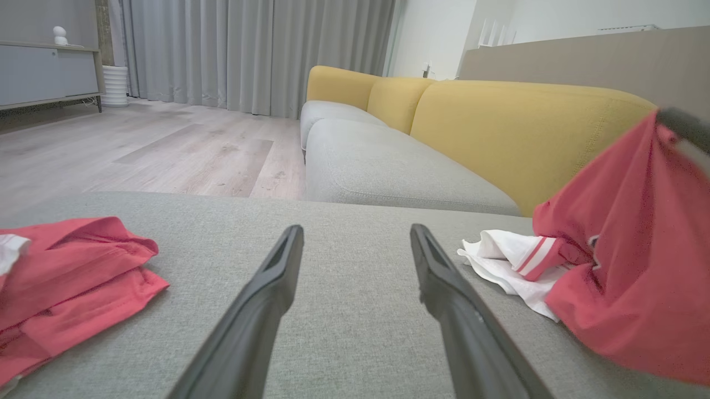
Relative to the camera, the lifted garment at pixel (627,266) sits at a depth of 20 centimetres.
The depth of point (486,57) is 150 centimetres.
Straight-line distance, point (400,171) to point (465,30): 154 centimetres.
